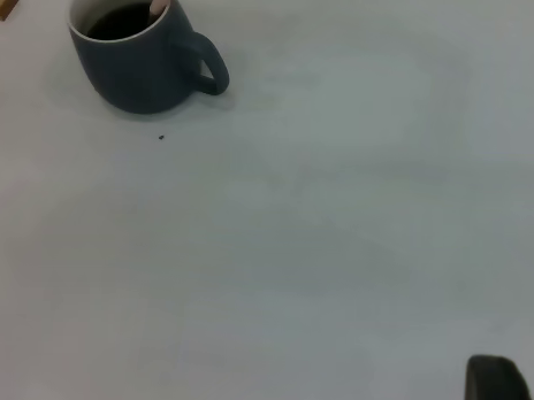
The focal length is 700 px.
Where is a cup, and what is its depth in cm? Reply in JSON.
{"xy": [140, 75], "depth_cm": 48.3}
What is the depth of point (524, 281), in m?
0.455
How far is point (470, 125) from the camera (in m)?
0.513
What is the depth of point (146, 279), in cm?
46.3
